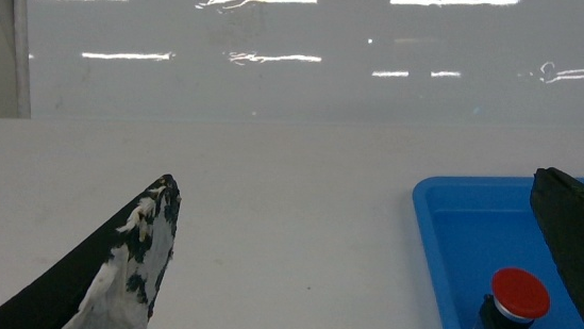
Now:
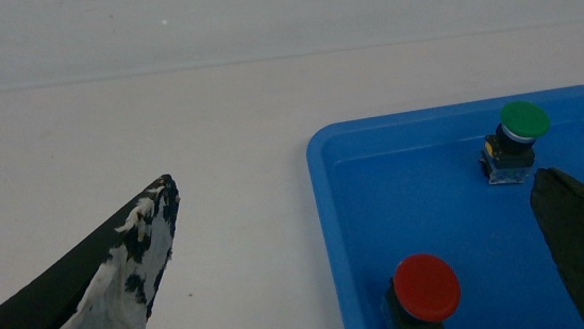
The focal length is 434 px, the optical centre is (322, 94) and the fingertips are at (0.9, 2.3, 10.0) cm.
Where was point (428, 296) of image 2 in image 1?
[521, 298]
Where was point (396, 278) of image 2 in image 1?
[492, 285]
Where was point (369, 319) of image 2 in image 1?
out of view
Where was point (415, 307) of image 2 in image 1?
[510, 304]
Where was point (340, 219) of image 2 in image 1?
[440, 251]
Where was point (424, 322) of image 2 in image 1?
[517, 323]
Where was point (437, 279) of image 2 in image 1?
[529, 288]
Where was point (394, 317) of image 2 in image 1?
[487, 326]
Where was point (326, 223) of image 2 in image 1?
[428, 249]
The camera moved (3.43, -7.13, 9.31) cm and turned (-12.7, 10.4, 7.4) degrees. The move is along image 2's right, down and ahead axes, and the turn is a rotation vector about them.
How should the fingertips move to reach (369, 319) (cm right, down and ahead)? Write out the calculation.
Same point in image 1: out of view, so can't triangulate
Depth ≈ 29.8 cm
Right of the camera ≈ 3.2 cm
Down from the camera ≈ 15.6 cm
From the fingertips = (right, down, depth) - fingertips = (3.2, 15.6, 29.8) - (0.9, 2.3, 10.0) = (2.3, 13.3, 19.8) cm
Would the fingertips close on that exact spot? no
